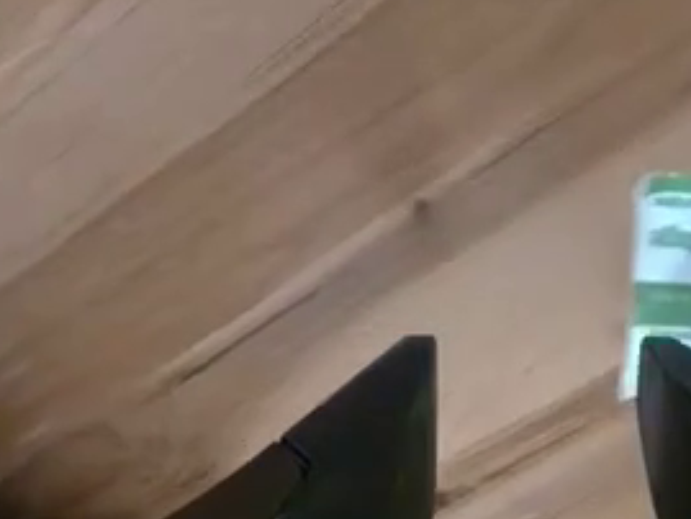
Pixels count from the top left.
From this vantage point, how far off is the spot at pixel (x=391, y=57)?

10.3 cm

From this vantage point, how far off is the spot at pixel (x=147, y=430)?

14.2 cm

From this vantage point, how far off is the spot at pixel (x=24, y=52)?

10.7 cm

